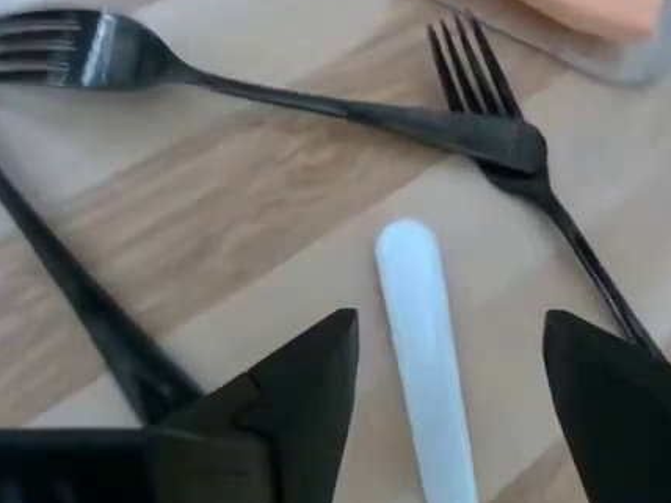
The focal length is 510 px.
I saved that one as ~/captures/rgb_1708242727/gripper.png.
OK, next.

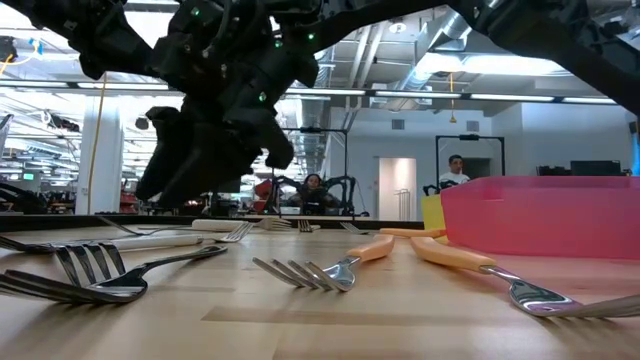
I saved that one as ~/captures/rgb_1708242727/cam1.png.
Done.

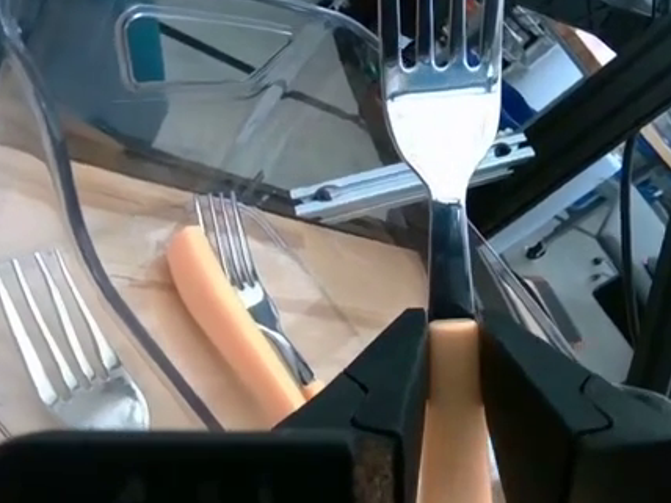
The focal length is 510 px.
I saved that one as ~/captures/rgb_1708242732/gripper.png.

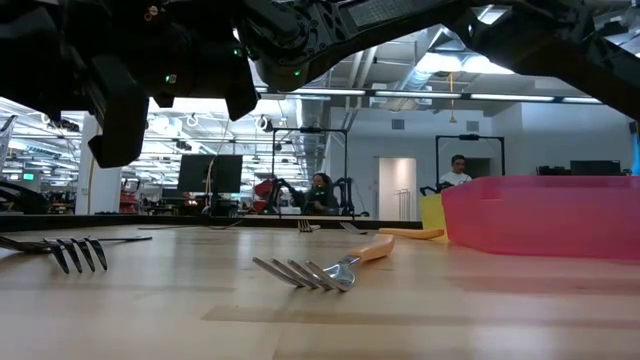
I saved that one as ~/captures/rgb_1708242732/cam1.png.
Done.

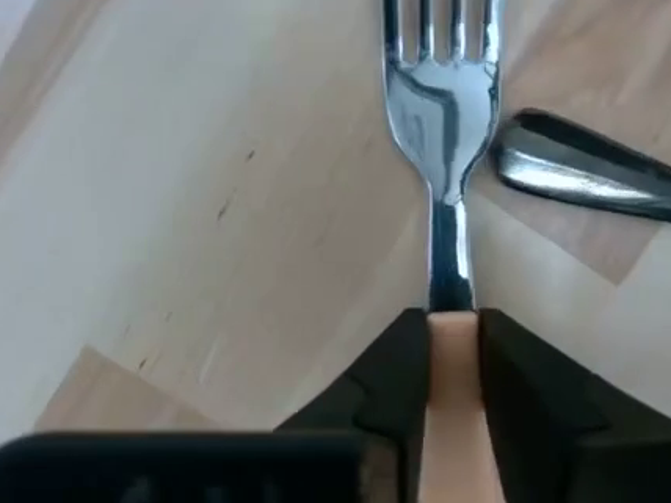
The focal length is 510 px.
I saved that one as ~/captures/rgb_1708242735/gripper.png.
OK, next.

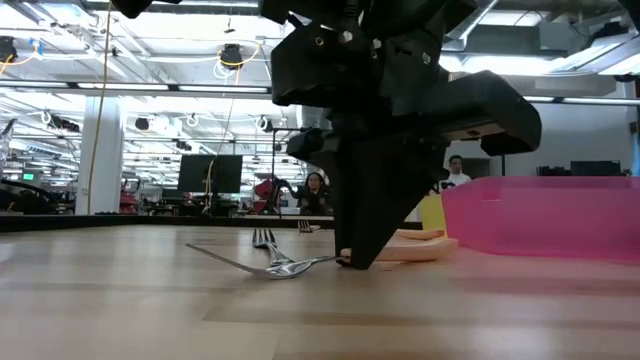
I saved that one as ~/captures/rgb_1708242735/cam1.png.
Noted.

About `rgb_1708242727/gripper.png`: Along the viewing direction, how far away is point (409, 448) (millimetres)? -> Roughly 135 millimetres
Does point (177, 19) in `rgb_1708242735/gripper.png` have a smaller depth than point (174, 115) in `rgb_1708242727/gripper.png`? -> Yes
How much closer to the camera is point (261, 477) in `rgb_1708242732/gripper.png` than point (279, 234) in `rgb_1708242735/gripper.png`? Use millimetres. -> 56 millimetres
